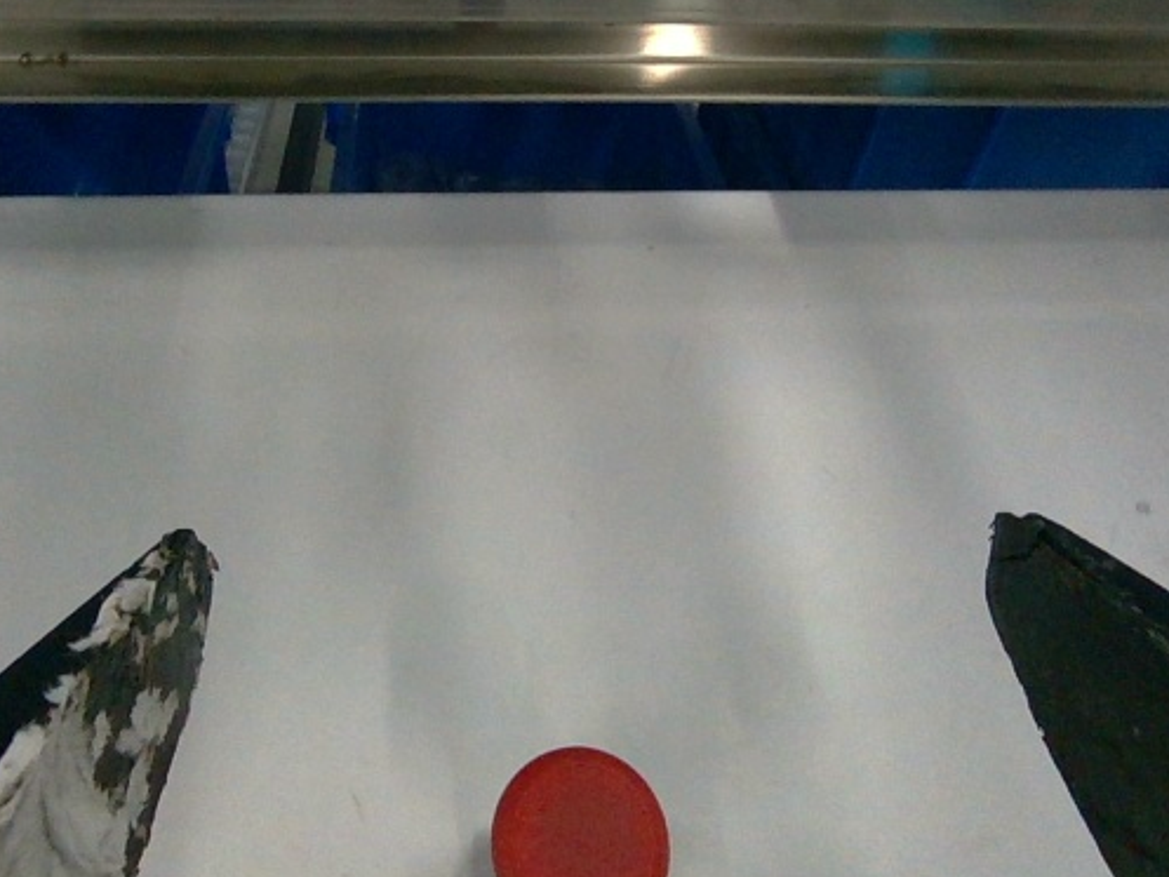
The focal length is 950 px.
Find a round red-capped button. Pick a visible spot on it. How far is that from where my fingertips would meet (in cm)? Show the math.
Where the fingertips would meet: at (609, 557), depth ≈ 10.0 cm
Round red-capped button: at (582, 821), depth ≈ 19.8 cm
Forward = object depth - fingertip depth = 19.8 - 10.0 = 9.8 cm
Right of the fingertips ≈ 0.3 cm
Down from the fingertips ≈ 7.8 cm
Distance = sqrt(forward^2 + right^2 + down^2) = sqrt(9.8^2 + 0.3^2 + 7.8^2) = 12.5 cm
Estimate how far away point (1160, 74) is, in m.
0.364
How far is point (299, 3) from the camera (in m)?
0.314
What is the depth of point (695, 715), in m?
0.289
